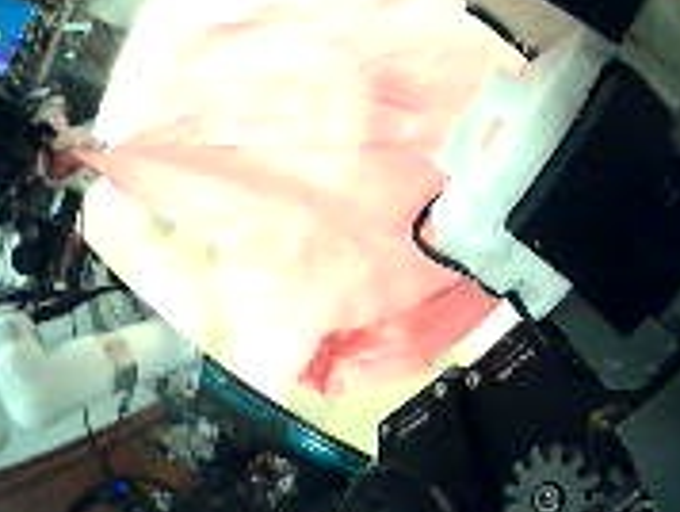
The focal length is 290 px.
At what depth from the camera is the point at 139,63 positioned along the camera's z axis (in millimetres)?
440

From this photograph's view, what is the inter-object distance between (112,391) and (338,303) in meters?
0.357

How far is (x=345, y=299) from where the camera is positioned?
0.316 metres

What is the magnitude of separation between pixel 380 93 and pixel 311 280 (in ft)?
0.731

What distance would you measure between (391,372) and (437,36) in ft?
1.218

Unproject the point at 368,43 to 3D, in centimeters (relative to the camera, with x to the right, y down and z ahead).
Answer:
(3.2, -24.3, 27.8)

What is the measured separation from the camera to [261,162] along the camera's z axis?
0.337 meters

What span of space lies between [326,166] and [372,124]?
0.223 ft

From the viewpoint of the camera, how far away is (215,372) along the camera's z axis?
1.521 ft

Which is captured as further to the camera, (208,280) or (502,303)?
(208,280)

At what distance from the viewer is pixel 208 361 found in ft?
1.526

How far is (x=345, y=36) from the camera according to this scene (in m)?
0.287

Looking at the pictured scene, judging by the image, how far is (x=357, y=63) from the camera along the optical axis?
0.285 metres

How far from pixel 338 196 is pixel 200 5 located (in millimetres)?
463

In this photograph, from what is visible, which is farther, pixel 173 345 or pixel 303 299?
pixel 173 345

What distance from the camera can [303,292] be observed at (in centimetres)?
33.4

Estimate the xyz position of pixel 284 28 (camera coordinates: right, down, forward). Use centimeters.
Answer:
(-7.8, -30.2, 31.3)

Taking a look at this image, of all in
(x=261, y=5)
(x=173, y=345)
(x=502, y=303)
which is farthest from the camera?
(x=173, y=345)

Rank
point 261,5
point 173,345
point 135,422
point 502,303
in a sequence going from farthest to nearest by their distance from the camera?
1. point 135,422
2. point 173,345
3. point 261,5
4. point 502,303

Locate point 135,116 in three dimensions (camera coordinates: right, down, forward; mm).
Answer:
(-396, -257, 442)

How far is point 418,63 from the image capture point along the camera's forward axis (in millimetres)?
262

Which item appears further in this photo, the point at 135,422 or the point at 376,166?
the point at 135,422

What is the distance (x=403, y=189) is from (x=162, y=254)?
0.386 metres
